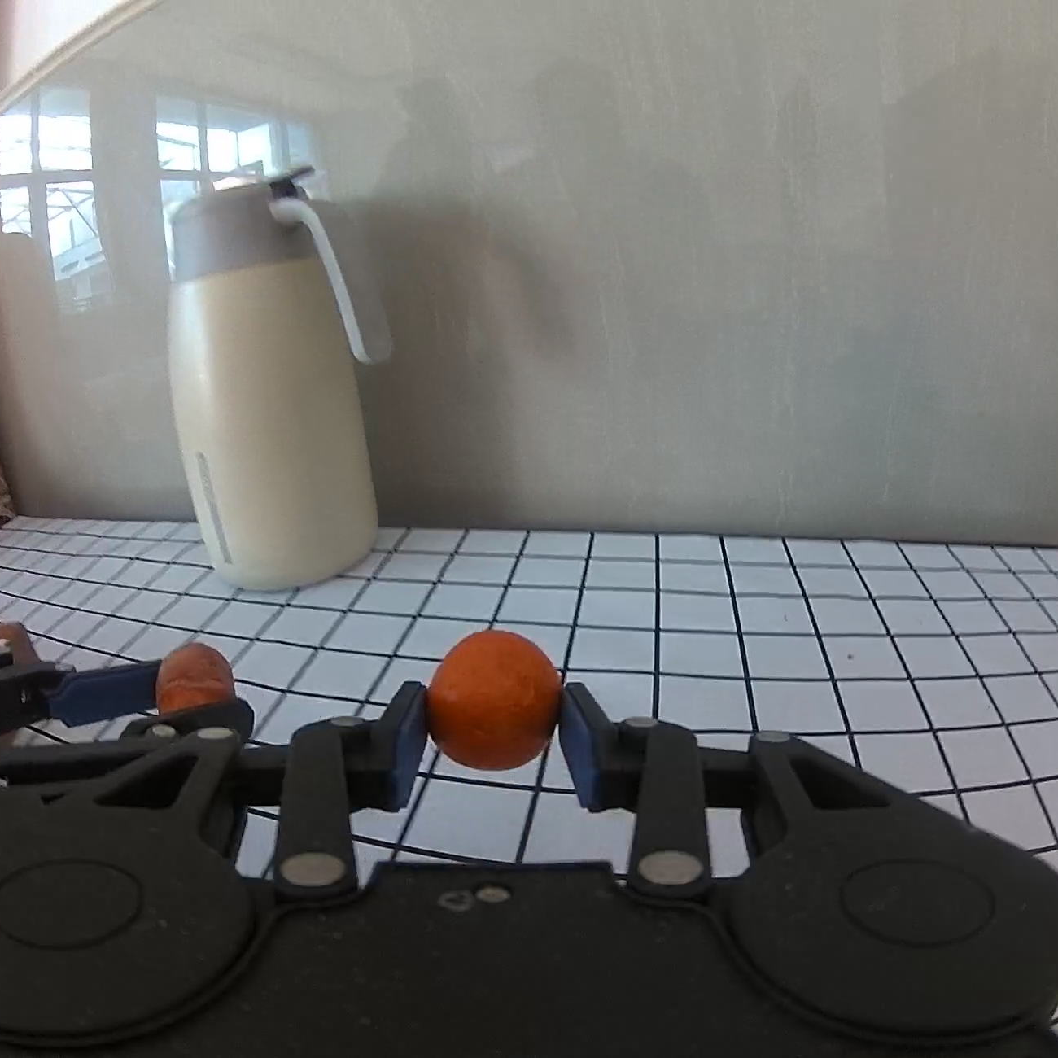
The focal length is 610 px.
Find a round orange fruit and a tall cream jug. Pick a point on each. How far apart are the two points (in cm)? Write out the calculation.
Round orange fruit: at (492, 696), depth ≈ 13.2 cm
Tall cream jug: at (275, 303), depth ≈ 33.5 cm
Gap in the image plane ≈ 23.1 cm
Depth gap = 33.5 − 13.2 = 20.3 cm
Straight-line distance = √(gap in the image plane² + depth gap²) = √(23.1² + 20.3²) = 30.8 cm
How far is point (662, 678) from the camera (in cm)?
29.5
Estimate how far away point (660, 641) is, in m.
0.322
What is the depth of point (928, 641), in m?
0.285
